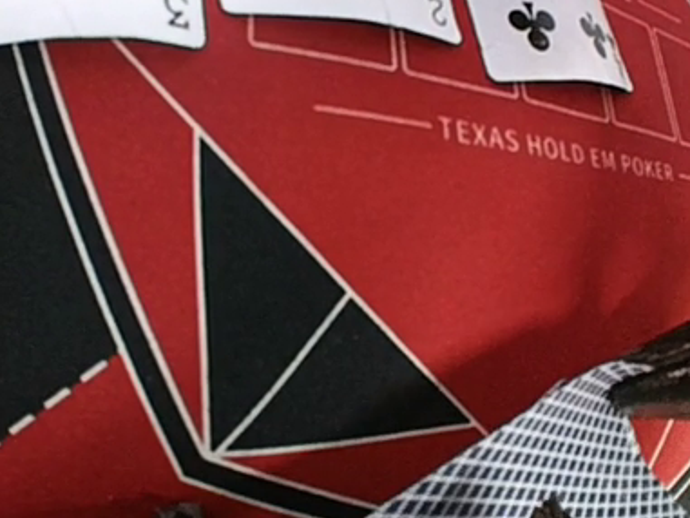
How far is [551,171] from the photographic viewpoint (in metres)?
0.151

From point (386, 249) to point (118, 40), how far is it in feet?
0.223

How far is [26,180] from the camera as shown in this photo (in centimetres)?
9.5

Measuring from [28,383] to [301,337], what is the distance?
0.050 m

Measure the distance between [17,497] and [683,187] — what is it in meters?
0.200

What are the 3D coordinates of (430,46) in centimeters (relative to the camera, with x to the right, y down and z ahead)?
(2.0, -5.1, 14.0)

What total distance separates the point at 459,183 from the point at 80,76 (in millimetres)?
84

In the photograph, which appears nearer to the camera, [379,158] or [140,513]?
[140,513]

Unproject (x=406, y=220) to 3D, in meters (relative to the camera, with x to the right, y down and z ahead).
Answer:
(0.013, -0.008, 0.128)

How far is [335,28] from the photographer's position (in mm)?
129

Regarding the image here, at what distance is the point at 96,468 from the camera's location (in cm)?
9.3

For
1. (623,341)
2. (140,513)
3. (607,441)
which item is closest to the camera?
(140,513)

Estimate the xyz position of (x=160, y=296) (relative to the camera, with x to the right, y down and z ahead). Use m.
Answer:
(-0.032, 0.007, 0.103)

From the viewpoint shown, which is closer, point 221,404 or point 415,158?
point 221,404

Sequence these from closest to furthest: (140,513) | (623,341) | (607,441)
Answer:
(140,513)
(607,441)
(623,341)

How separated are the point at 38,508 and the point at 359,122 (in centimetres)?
9.7

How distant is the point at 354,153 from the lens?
0.125 metres

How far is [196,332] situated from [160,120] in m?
0.040

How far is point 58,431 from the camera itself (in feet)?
0.300

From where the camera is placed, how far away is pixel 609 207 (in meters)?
0.159

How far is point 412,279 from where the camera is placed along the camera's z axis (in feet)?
0.414

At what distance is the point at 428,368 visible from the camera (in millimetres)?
124

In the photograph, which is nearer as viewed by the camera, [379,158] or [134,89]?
[134,89]
